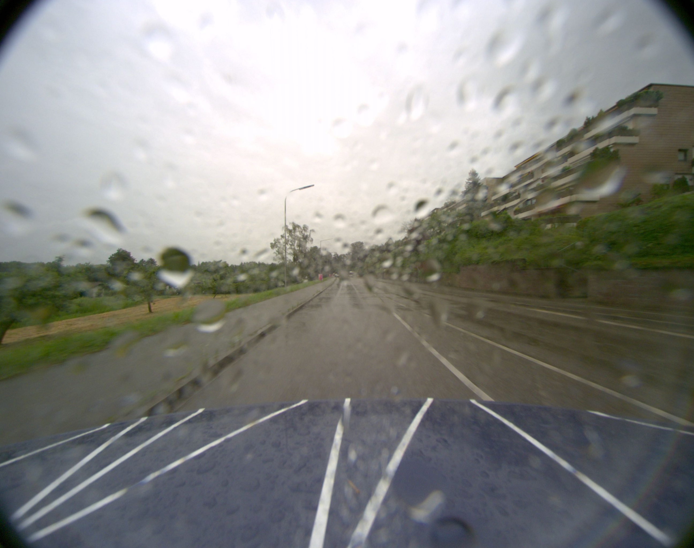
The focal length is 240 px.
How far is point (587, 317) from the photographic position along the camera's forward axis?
7726 mm

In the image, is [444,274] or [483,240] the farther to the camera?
[444,274]

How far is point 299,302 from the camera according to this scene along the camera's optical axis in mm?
14044

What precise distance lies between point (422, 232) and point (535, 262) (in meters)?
26.3

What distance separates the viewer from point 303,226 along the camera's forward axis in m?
59.4

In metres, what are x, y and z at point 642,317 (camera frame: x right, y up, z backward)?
(8.93, -1.23, -7.41)

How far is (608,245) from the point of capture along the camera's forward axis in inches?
377

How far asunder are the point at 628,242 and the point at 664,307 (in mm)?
2460

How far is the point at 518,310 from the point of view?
991cm

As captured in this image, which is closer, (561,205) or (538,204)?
(561,205)

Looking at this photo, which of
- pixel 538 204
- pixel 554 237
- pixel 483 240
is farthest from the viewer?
pixel 538 204

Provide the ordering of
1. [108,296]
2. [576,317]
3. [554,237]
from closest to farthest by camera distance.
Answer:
[576,317], [554,237], [108,296]

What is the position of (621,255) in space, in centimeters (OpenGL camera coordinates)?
(1032, 80, -921)

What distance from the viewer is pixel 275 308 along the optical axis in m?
11.4

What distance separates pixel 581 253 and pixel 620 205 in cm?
1402

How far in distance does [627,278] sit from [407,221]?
1369 inches

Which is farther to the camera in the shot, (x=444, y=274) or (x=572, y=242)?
(x=444, y=274)

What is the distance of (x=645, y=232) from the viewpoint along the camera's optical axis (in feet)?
27.8

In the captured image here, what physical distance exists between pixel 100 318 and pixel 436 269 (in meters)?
35.0

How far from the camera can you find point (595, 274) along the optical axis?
996 centimetres

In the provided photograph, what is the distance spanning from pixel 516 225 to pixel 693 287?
465 inches

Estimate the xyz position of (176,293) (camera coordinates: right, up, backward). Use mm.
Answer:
(-33517, -3229, -47549)

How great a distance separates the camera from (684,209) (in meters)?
7.64
